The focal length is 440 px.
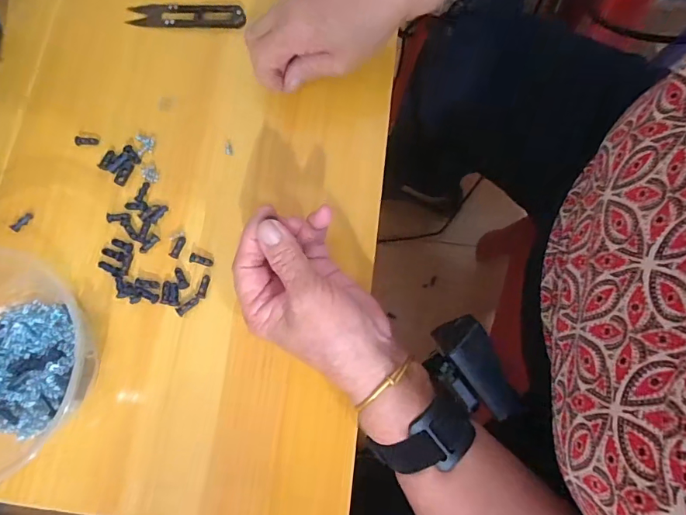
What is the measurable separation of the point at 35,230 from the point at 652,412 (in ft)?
1.31

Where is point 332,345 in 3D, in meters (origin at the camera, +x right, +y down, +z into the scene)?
(-0.006, 0.049, 0.247)

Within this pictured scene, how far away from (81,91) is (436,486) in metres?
0.40

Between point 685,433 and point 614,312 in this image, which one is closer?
point 685,433

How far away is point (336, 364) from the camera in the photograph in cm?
24.9

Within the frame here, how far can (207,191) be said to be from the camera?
0.34m

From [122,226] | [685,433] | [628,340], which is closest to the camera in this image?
[685,433]

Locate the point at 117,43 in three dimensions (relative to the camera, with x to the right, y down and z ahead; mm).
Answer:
(-194, -184, 379)

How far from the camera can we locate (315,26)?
302mm

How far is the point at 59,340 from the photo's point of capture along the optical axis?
0.30 meters

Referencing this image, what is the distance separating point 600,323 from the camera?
228 millimetres

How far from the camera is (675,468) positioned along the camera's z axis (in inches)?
6.89

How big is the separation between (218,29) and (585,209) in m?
0.32

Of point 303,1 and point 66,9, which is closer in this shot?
point 303,1

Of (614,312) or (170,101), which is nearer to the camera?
(614,312)

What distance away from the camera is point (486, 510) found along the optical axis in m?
0.25

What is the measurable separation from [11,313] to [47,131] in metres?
0.15

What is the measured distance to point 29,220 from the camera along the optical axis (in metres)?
0.33

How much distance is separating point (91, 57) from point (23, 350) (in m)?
0.25

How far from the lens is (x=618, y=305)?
8.70 inches

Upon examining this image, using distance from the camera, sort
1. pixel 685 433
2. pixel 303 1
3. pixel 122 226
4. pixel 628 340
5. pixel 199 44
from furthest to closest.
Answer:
pixel 199 44
pixel 122 226
pixel 303 1
pixel 628 340
pixel 685 433

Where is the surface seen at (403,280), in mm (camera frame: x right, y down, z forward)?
(113, 43, 821)

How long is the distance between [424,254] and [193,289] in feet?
1.91
